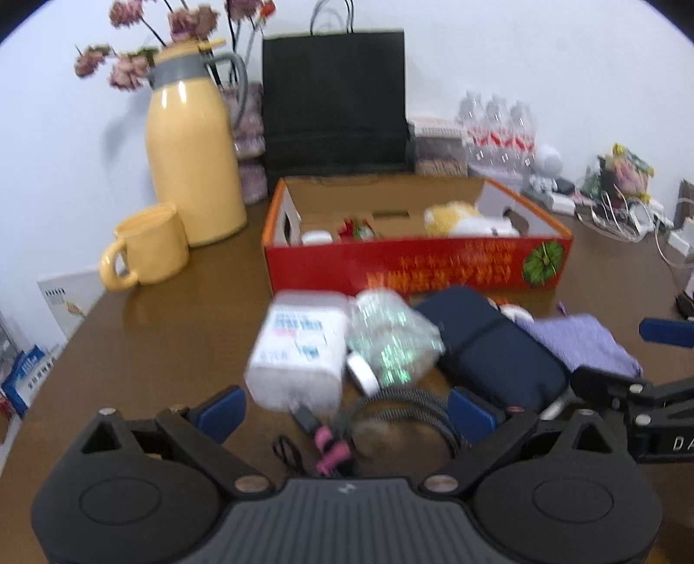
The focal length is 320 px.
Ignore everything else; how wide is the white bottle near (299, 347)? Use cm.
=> 6.4
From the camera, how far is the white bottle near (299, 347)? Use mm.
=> 209
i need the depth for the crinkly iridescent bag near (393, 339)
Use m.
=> 0.205
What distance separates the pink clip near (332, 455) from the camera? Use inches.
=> 6.7
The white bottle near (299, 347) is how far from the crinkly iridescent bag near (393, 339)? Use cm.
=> 6.1
